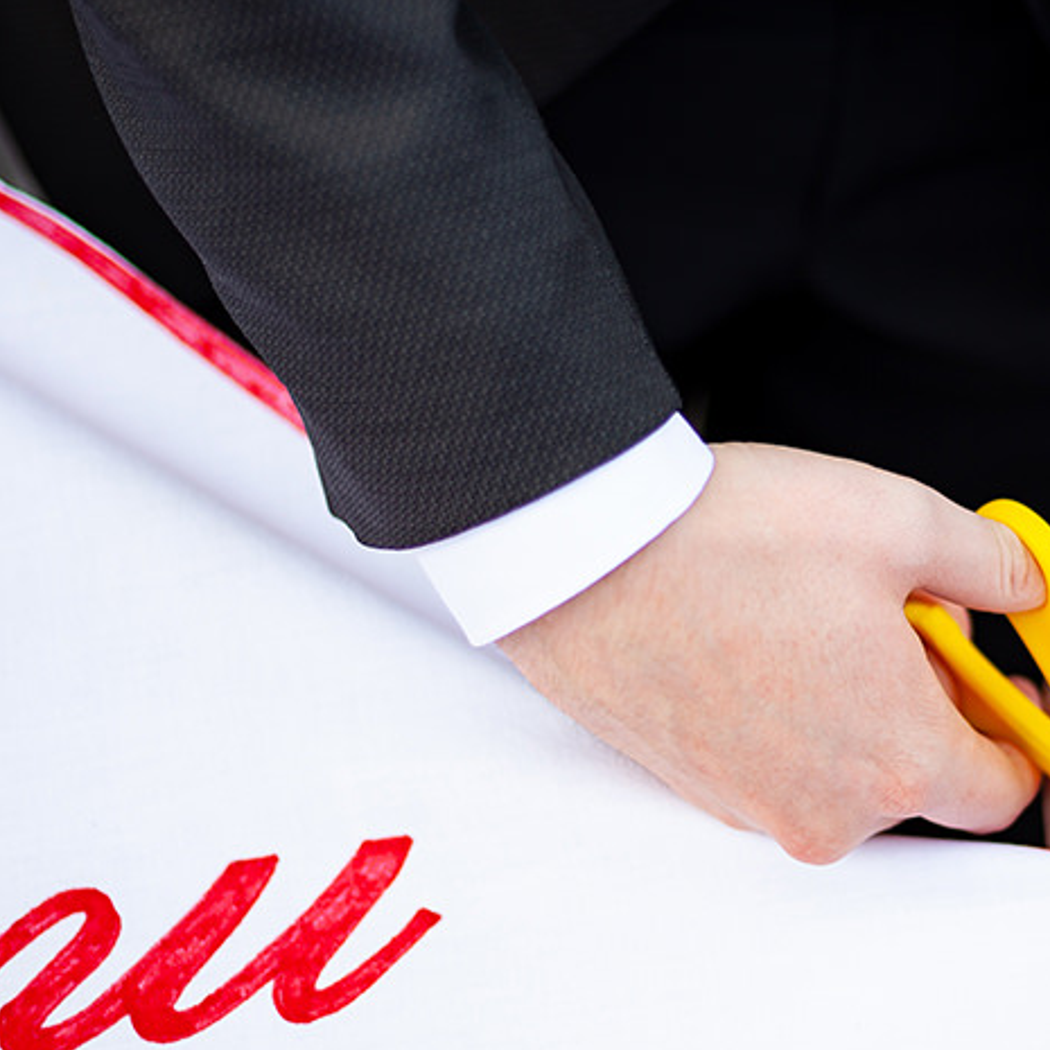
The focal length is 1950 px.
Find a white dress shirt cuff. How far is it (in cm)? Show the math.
Position in the image: (567, 536)
Edge pixels: (445, 606), (710, 450)
Size in the image = √((710 - 445)² + (606 - 450)²) = 308 px
True size ≈ 7.1 cm
Depth = focal length · true size / size in the image = 1950 · 7.1 / 308 = 45.0 cm
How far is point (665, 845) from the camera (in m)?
0.481
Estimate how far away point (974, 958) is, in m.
0.470
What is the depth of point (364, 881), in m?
0.470
